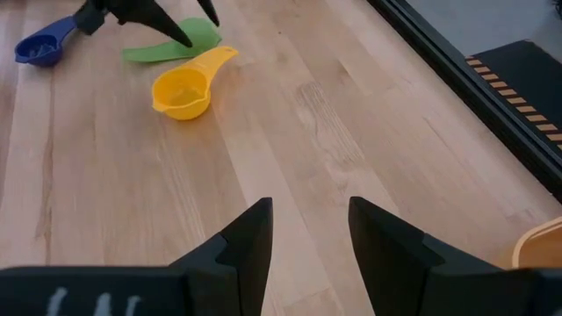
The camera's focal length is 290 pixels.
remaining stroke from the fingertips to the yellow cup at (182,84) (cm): 26
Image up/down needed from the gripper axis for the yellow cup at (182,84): up
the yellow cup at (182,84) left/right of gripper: left
